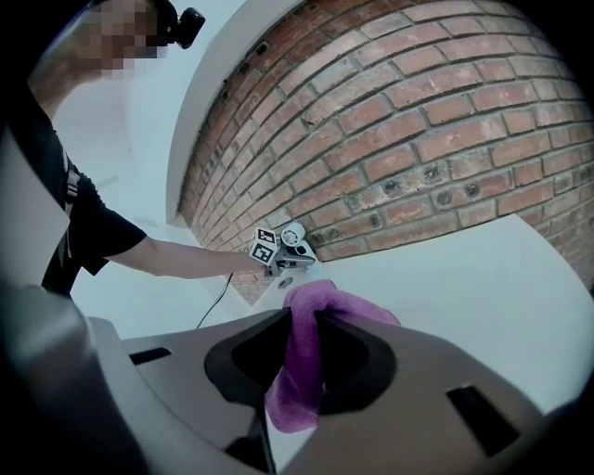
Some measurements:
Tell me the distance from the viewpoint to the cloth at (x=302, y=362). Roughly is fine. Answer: About 9 cm.
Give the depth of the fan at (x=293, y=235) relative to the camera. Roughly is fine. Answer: Maybe 41 cm.
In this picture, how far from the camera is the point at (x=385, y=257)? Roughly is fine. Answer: Somewhere near 33 cm.
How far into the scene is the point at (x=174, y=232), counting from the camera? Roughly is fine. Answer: 94 cm, roughly.
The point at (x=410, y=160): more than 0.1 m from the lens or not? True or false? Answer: True
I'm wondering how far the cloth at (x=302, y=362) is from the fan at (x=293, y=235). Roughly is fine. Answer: 33 cm or so.
